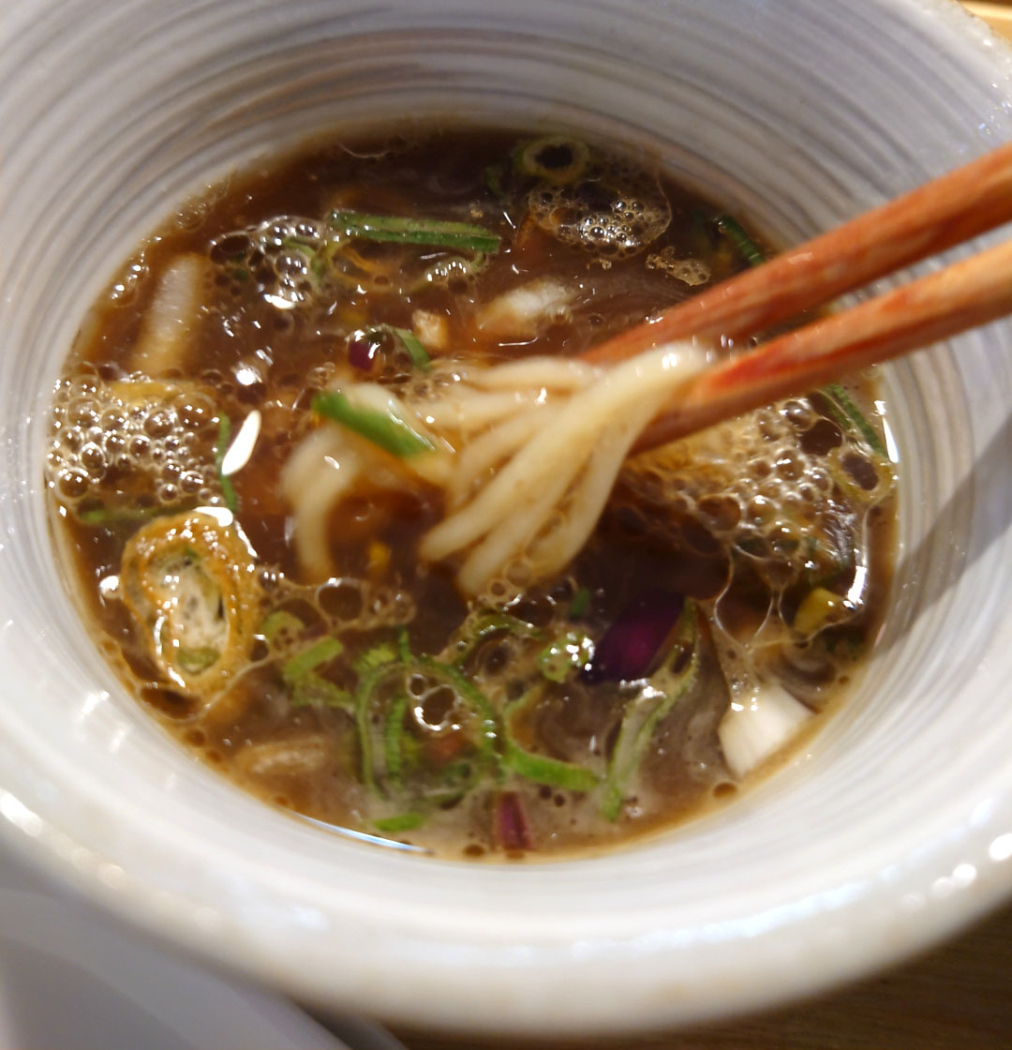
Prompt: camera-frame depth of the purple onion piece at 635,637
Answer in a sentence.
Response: Seen from the camera, the purple onion piece at 635,637 lies at a depth of 15.6 centimetres.

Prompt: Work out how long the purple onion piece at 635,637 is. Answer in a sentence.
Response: In the real world, the longest dimension of the purple onion piece at 635,637 is about 1.3 centimetres.

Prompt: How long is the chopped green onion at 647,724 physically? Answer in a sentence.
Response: Judging from the image, the chopped green onion at 647,724 is about 2.4 centimetres long.

